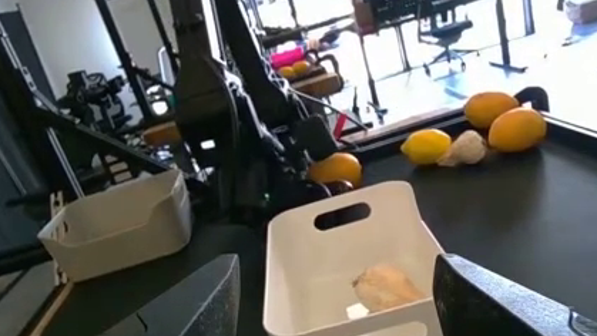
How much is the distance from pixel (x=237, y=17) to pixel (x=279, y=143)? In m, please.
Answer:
0.176 meters
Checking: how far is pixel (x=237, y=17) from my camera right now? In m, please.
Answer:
0.635 meters
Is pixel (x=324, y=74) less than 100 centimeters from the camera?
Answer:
nope
